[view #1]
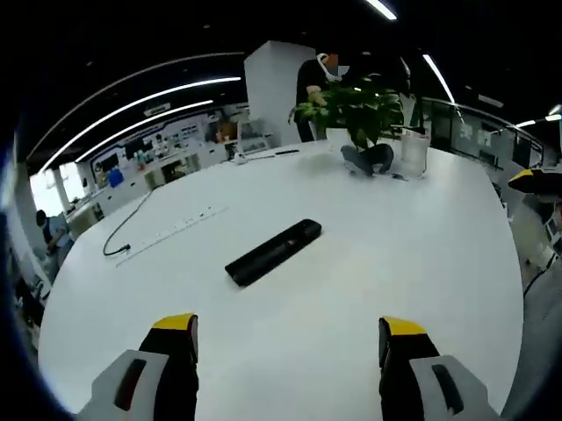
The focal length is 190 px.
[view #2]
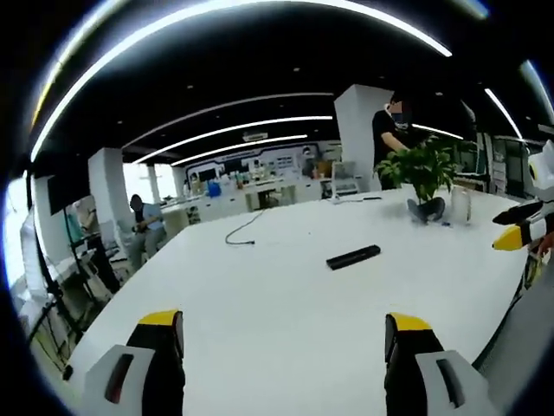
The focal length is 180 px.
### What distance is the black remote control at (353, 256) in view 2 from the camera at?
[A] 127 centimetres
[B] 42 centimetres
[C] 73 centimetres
[B] 42 centimetres

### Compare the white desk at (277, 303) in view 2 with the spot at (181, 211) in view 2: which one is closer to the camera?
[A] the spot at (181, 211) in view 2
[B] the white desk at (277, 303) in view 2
[B] the white desk at (277, 303) in view 2

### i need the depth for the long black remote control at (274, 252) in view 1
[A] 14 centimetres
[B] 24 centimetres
[B] 24 centimetres

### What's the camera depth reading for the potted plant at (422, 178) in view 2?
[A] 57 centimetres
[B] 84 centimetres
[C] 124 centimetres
[A] 57 centimetres

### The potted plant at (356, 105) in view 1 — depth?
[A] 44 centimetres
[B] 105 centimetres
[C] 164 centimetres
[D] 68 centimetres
[A] 44 centimetres

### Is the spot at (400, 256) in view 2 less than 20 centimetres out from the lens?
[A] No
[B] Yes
[A] No

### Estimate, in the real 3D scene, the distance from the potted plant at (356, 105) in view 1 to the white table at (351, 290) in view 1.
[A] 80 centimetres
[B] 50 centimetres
[B] 50 centimetres

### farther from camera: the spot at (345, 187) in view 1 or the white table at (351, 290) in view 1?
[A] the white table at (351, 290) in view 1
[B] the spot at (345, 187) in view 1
[B] the spot at (345, 187) in view 1

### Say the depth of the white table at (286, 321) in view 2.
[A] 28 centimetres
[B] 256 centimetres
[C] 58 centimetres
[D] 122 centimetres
[A] 28 centimetres

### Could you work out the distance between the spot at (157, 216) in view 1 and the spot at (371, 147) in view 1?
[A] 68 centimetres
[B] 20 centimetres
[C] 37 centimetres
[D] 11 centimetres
[A] 68 centimetres

